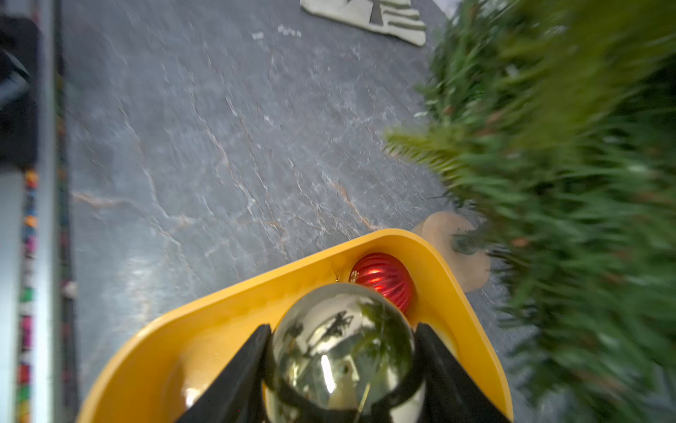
With respect to the red bauble at x=384, y=280, where is the shiny gold bauble at x=343, y=351 in depth from the camera: farther or closer?
Answer: closer
what side of the red bauble at x=384, y=280 is the gripper on, horizontally speaking, in this image?
Answer: left
